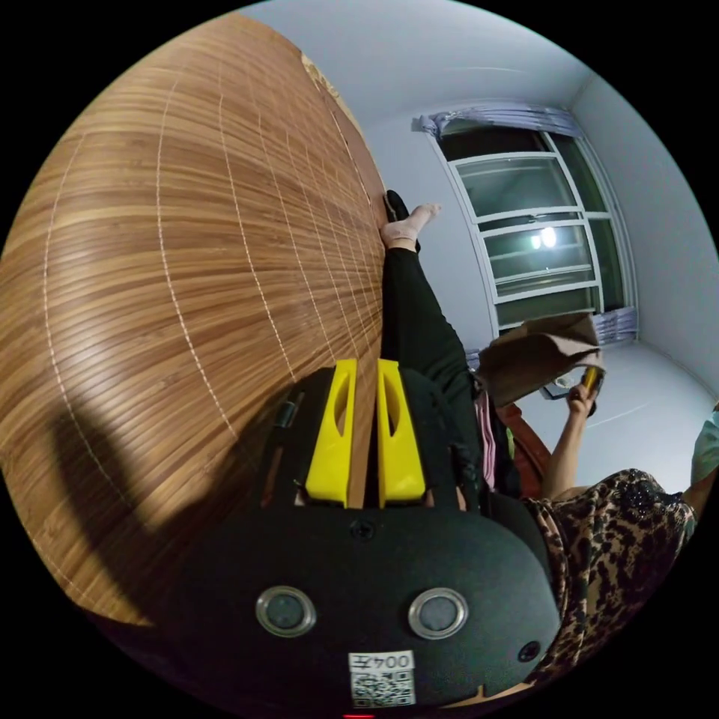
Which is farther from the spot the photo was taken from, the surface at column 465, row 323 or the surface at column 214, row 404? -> The surface at column 465, row 323
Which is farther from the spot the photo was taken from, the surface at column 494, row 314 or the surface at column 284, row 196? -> The surface at column 494, row 314
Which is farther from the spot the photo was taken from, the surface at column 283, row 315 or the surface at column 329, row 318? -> The surface at column 329, row 318
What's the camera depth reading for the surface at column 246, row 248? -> Roughly 18.3 cm
